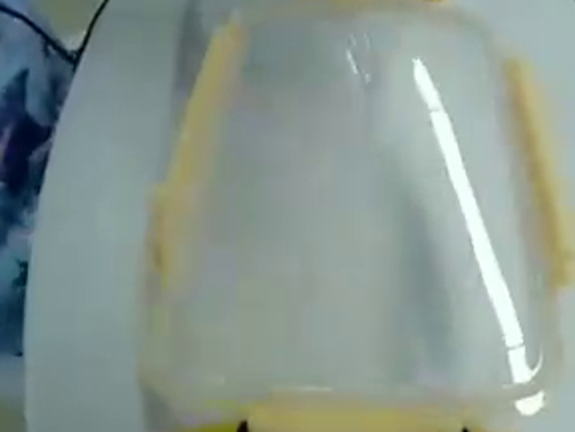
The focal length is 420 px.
Who's farther from the camera here, point [98, 104] or point [277, 206]?
Point [98, 104].
camera to point [394, 255] distance pls
Measure in cm.
21.4 cm.
Depth of point [303, 0] from the viewer in cm?
21.2 cm.
What's the camera's distance to point [289, 200] in cm?
23.1 cm.
Tell me the distance from the viewpoint to point [74, 315]. Measure in cm.
21.3 cm.
Give me the direct distance from point [289, 200] to point [394, 255]. Measure in cm.
6.5 cm.
I'd like the distance from the camera to point [267, 291]. Measure in cm.
21.4 cm.
